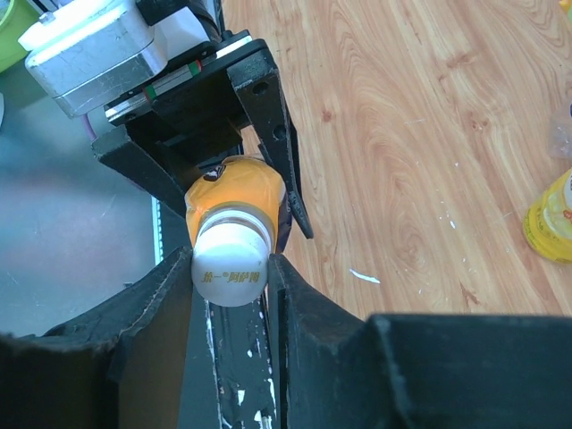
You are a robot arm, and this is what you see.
* **estimated depth of the surface at (406, 122) (cm):** 47.2
* **d(the surface at (406, 122), the surface at (543, 255)) (cm):** 19.7
* **the surface at (286, 147) to the surface at (463, 218) dist (cm):** 28.4
